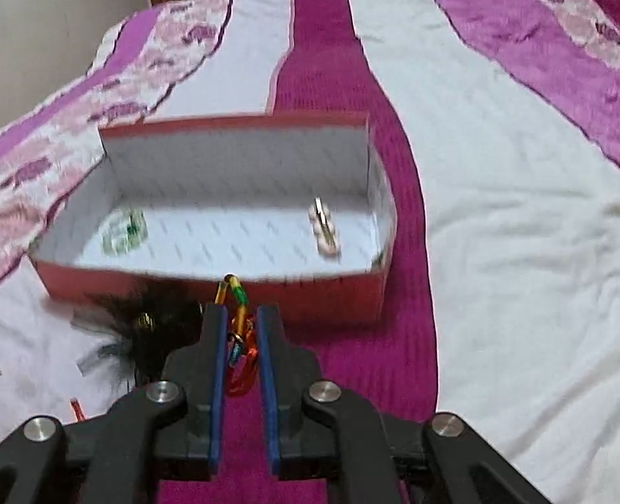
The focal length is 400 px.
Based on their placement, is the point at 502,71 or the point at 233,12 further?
the point at 233,12

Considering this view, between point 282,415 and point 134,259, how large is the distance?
294 mm

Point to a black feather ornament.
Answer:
(140, 321)

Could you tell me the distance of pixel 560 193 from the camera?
13.90 inches

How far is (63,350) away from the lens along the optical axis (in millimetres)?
253

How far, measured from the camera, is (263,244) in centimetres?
33.7

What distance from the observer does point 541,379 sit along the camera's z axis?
0.705 ft

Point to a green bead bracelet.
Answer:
(123,231)

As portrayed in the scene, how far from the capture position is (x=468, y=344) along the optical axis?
9.58 inches

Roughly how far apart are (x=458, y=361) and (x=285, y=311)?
0.118m

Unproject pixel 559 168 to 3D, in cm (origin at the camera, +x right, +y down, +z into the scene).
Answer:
(29.0, -8.4, 38.7)

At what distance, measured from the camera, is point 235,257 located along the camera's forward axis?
325mm

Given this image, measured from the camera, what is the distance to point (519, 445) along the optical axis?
7.26 inches

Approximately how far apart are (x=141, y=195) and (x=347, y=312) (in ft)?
0.900

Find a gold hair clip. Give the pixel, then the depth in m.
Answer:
(323, 231), 0.336 m

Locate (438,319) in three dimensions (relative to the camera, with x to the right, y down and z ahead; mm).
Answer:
(88, 47, 262)

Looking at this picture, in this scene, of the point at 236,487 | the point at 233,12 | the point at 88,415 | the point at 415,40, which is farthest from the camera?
the point at 233,12

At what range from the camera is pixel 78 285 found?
0.882 feet

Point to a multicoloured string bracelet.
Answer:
[240, 348]

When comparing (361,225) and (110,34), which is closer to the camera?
(361,225)

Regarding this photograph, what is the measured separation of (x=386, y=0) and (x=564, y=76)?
25.80 inches
